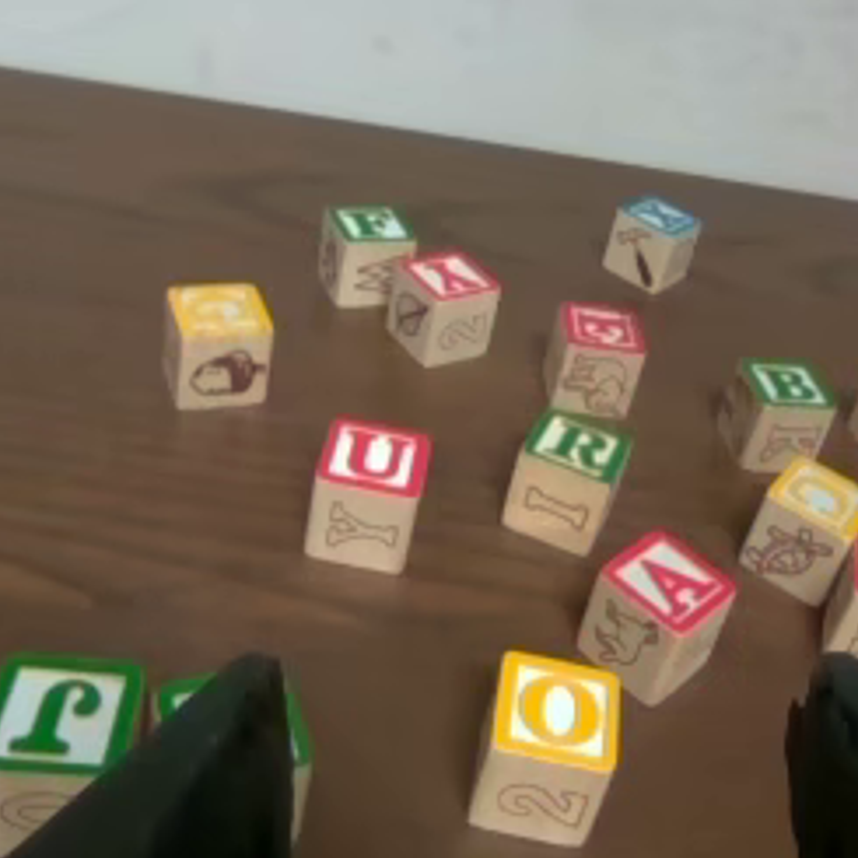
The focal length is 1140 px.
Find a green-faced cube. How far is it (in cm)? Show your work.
Location: (779, 404)
Endpoints: (719, 412), (831, 420)
Size in the image = √((831 - 719)² + (420 - 412)²) = 112 px
True size ≈ 4.1 cm
Depth = focal length · true size / size in the image = 1140 · 4.1 / 112 = 41.7 cm
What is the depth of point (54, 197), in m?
0.477
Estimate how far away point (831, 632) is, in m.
0.341
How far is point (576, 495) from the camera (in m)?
0.352
